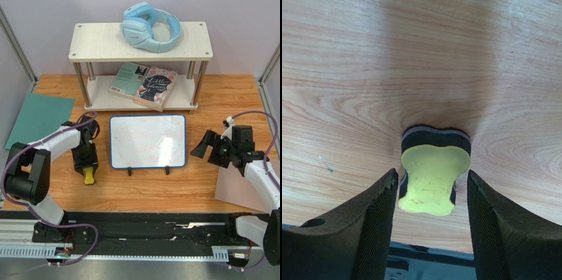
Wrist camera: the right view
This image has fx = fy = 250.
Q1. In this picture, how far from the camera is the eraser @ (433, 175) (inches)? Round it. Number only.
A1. 6

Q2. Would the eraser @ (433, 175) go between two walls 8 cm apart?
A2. yes

